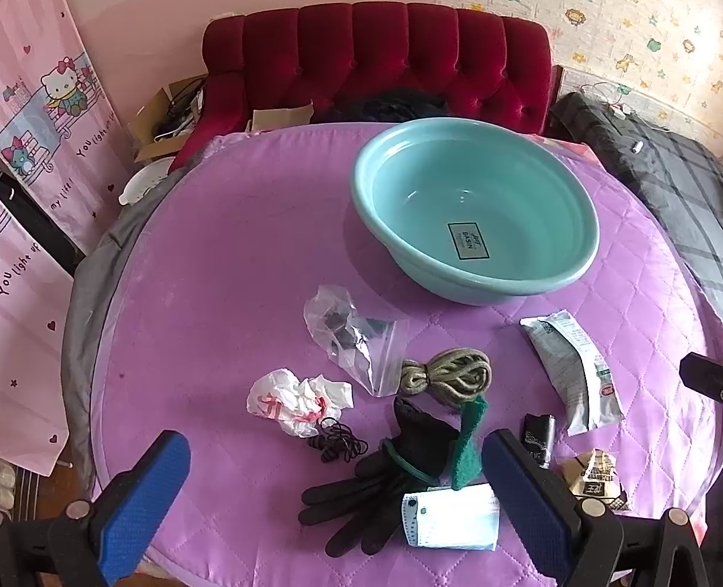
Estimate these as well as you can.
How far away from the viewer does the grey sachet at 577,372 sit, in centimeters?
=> The grey sachet at 577,372 sits about 28.8 centimeters away.
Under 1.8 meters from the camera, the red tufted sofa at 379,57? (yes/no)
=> Yes
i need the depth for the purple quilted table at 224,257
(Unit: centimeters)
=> The depth is 40.9 centimeters.
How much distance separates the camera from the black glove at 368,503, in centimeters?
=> That's 24.5 centimeters.
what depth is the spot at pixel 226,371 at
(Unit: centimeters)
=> Around 33.1 centimeters.
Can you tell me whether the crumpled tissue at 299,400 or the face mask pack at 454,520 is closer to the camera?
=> The face mask pack is the nearer one.
